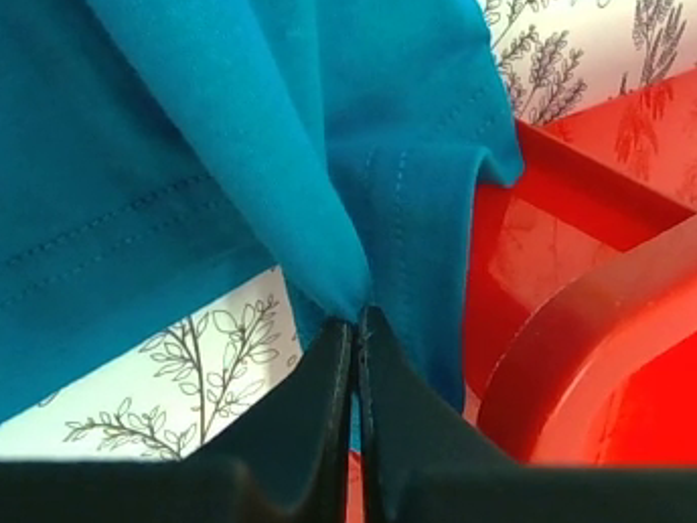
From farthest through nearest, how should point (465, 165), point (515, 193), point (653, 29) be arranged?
1. point (653, 29)
2. point (515, 193)
3. point (465, 165)

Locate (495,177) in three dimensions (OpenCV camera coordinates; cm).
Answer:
(3.3, -1.9, 17.8)

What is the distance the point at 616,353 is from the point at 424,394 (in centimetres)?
3.8

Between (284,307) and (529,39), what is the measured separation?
0.287ft

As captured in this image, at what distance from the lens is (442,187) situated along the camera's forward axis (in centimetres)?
14.9

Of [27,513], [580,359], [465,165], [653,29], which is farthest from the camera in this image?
[653,29]

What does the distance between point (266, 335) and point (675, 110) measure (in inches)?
5.54

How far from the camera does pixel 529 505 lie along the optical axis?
0.108ft

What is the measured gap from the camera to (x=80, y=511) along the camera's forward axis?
1.31 inches

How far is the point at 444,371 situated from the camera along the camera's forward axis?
0.504 ft

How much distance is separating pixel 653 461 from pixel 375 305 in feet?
0.913

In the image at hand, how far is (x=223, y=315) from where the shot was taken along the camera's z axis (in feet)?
0.581

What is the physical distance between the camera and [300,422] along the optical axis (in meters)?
0.091

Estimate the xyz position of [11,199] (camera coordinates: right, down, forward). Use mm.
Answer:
(-55, -10, 131)

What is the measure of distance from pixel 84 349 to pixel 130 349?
0.65 inches

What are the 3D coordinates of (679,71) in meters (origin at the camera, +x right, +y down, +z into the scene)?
(0.101, -0.058, 0.238)

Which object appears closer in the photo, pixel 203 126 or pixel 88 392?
pixel 203 126

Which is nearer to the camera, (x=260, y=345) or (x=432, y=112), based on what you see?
(x=432, y=112)

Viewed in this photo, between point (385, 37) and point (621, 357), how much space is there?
0.076 metres

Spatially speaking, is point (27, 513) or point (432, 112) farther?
point (432, 112)

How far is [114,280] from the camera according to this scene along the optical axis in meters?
0.148

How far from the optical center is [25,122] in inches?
4.95

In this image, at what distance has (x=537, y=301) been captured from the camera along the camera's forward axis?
0.150 meters
